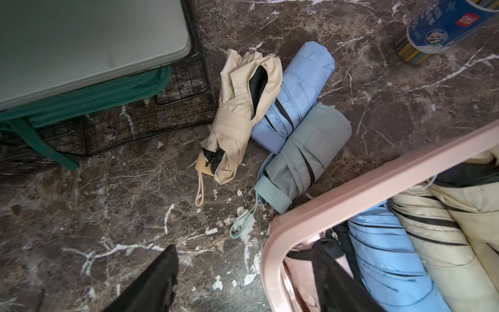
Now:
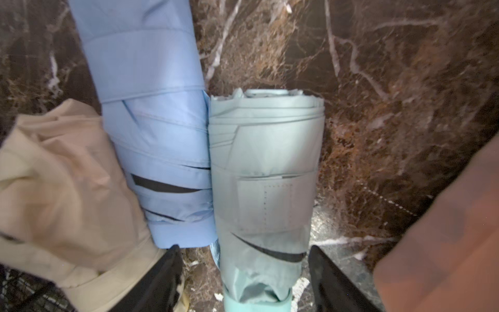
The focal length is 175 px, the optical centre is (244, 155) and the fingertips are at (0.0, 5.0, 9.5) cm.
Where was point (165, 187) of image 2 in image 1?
[284, 113]
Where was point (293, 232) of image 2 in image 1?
[320, 163]
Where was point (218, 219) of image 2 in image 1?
[290, 140]
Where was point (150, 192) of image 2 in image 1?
[276, 110]
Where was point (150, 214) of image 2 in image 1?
[265, 119]
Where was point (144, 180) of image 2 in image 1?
[279, 104]
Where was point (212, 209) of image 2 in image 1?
[288, 137]
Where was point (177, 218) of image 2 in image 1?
[275, 128]
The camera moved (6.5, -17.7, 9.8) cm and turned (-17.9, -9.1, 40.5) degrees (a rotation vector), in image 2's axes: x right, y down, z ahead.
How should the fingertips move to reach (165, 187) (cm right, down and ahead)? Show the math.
In image 1: (284, 113)
Lens distortion: small
With the camera's turn undone = (284, 113) rotated by (17.9, 9.1, -40.5) degrees = (255, 19)
Shift in y = 19 - 187 = -168 px
Pixels from centre = 19 - 155 = -136 px
Depth = (focal length * move down - pixels from centre * move ahead) / shift = (175 * (-17.7) - (-136) * 9.8) / (-168) = (-3097.5 - (-1332.8)) / (-168) = -1764.7 / (-168) = 10.5 cm
Right of the camera = (x - centre x) * depth / focal length = (165 - 244) * 10.5 / 175 = -4.7 cm
Down from the camera = (y - centre y) * depth / focal length = (187 - 155) * 10.5 / 175 = 1.9 cm
From the fingertips = (right, down, depth) - fingertips = (-4.7, 1.9, 10.5) - (0.0, 5.0, 9.5) = (-4.7, -3.1, 1.0) cm
Would the fingertips close on that exact spot? no
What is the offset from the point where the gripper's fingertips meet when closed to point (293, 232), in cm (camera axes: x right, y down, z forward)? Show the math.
In image 1: (320, 163)
Lens distortion: small
With the camera's turn undone = (320, 163) rotated by (17.9, 9.1, -40.5) degrees = (326, 37)
Shift in y = 37 - 232 = -195 px
Pixels from centre = 37 - 155 = -118 px
Depth = (focal length * move down - pixels from centre * move ahead) / shift = (175 * (-17.7) - (-118) * 9.8) / (-195) = (-3097.5 - (-1156.4)) / (-195) = -1941.1 / (-195) = 10.0 cm
Right of the camera ≈ 2.8 cm
Down from the camera ≈ 4.1 cm
From the fingertips = (right, down, depth) - fingertips = (2.8, 4.1, 10.0) - (0.0, 5.0, 9.5) = (2.8, -0.9, 0.5) cm
Would the fingertips close on that exact spot? maybe
